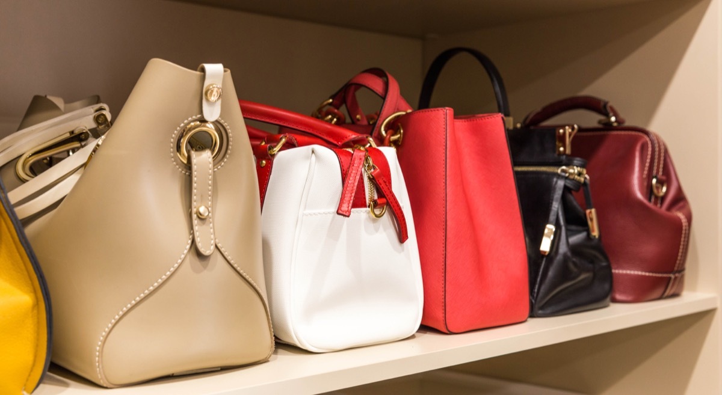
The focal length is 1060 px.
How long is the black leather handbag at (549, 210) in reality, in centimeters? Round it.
32 cm.

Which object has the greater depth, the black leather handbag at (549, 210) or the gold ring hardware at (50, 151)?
The black leather handbag.

